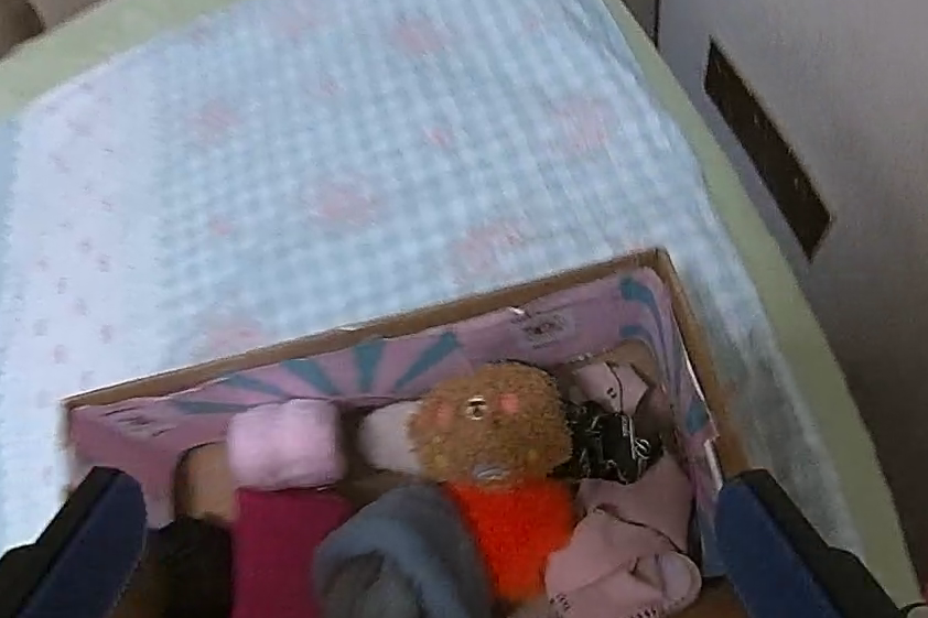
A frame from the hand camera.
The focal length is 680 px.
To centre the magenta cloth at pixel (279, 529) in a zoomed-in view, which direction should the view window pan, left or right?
left

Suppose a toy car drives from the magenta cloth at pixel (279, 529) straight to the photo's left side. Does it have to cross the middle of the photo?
no

